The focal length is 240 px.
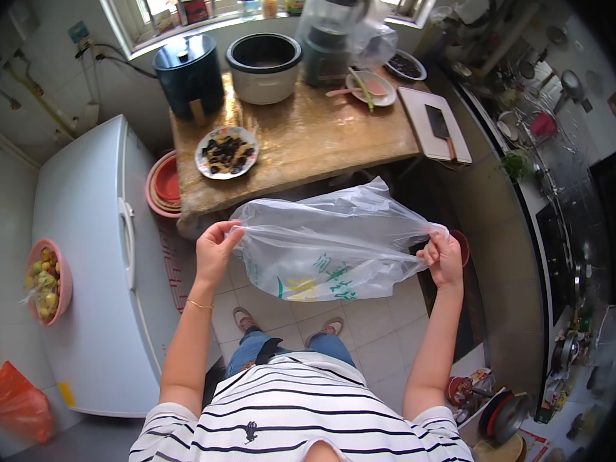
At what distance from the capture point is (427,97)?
907mm

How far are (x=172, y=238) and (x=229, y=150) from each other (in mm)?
588

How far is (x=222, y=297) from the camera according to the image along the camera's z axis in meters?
1.32

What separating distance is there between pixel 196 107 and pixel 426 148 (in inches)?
33.33

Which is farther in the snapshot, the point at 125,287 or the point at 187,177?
the point at 187,177

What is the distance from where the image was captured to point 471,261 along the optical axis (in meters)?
1.50

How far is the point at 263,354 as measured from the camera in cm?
46.2

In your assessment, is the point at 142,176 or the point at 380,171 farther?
the point at 380,171

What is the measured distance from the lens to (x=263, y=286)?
432mm

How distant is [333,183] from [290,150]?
0.35 m

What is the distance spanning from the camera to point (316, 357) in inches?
17.67

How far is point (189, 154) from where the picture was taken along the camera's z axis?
2.269 ft

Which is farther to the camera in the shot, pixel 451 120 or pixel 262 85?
pixel 451 120

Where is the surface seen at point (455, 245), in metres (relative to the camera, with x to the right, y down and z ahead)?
(0.291, 0.026, 0.401)

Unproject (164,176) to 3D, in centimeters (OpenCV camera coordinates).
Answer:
(-63.9, -25.2, 90.3)

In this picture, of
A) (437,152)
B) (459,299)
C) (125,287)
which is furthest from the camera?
(437,152)

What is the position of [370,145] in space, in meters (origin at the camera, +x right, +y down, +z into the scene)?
(0.229, -0.307, 0.801)

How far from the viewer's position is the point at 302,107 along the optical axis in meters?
0.82

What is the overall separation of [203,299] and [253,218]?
0.592 ft

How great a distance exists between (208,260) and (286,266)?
0.516 feet

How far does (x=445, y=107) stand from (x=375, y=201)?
947mm

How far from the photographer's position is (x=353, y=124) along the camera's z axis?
827mm

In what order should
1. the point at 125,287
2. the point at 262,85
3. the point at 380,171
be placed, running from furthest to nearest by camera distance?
the point at 380,171 > the point at 262,85 > the point at 125,287
